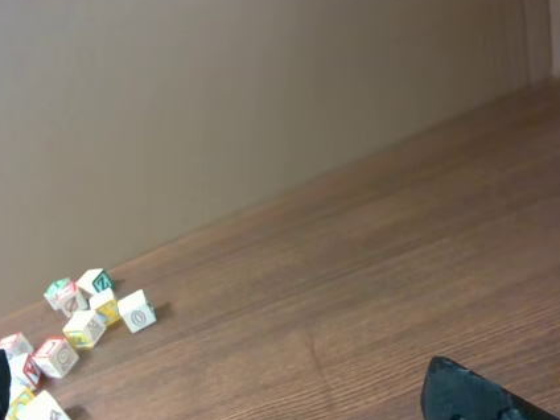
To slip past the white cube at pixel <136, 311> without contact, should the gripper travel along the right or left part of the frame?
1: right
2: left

1: right

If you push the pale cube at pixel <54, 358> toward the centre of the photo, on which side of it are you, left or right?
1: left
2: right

1: left

